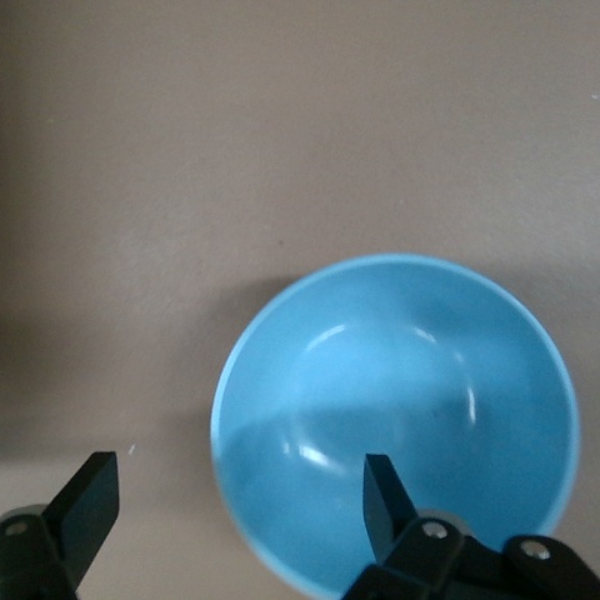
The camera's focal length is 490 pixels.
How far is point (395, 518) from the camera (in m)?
0.117
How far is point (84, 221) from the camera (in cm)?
23.1
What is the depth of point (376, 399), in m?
0.223
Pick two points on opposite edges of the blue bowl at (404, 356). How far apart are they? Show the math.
Actual size ≈ 13.8 cm
Edge pixels: (214, 466), (563, 363)
Apparent size = sqrt((563 - 214)^2 + (466 - 363)^2) = 364 px
